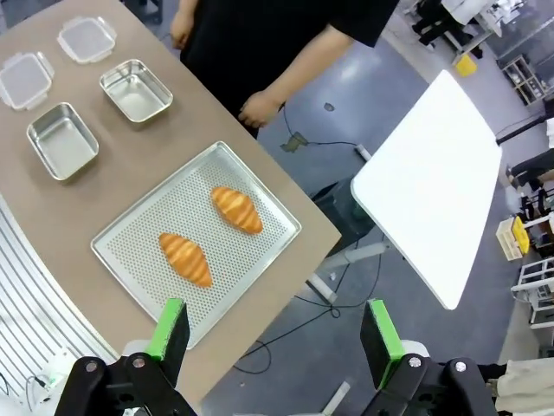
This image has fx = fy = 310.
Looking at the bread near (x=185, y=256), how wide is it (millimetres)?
69 mm
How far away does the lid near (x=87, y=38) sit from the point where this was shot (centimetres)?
69.1 cm
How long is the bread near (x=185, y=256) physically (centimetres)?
12.3 cm
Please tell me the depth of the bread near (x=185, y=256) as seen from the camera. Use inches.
24.2 in
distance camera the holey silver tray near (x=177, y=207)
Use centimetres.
68.4 cm
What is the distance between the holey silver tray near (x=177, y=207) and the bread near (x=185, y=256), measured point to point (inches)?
5.0 in
